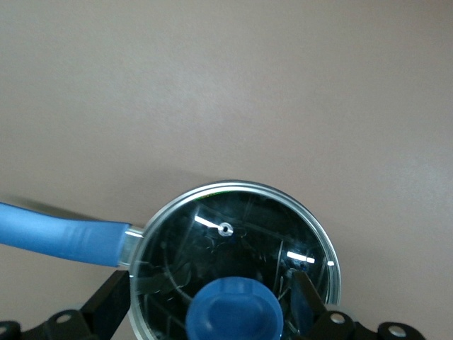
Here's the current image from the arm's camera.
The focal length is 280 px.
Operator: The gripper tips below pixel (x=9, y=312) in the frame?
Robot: No.
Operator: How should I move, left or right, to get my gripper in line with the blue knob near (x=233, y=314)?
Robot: It's right for the blue knob near (x=233, y=314).
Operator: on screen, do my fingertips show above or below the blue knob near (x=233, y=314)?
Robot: In the image, the fingertips are above the blue knob near (x=233, y=314).
